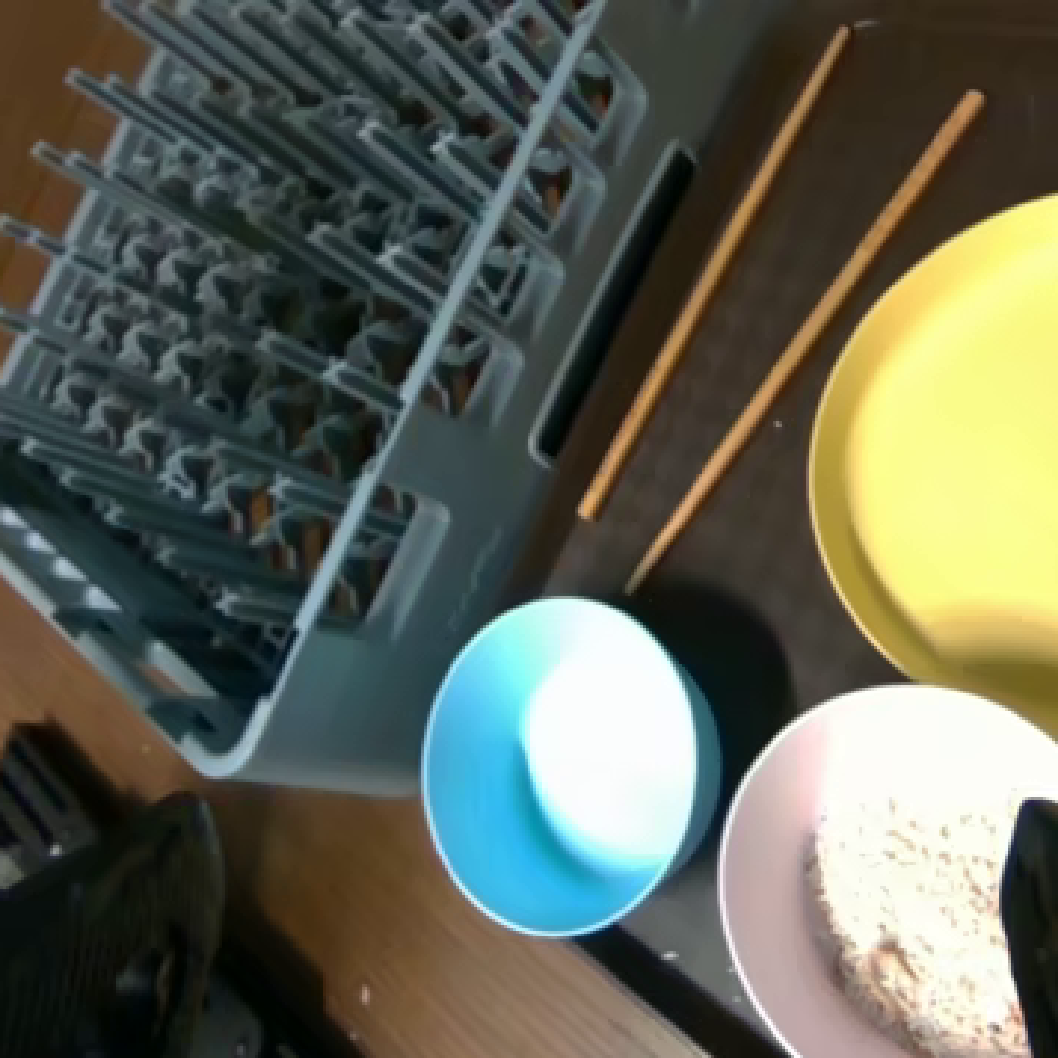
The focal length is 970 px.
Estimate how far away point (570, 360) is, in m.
0.412
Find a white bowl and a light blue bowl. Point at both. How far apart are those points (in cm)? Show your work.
White bowl: pixel (908, 739), depth ≈ 29.8 cm
Light blue bowl: pixel (570, 742), depth ≈ 39.7 cm
Difference across the image ≈ 11.0 cm
Depth difference = 39.7 - 29.8 = 9.9 cm
Straight-line distance = √(difference across the image² + depth difference²) = √(11.0² + 9.9²) = 14.8 cm
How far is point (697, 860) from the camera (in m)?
0.359
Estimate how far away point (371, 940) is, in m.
0.433
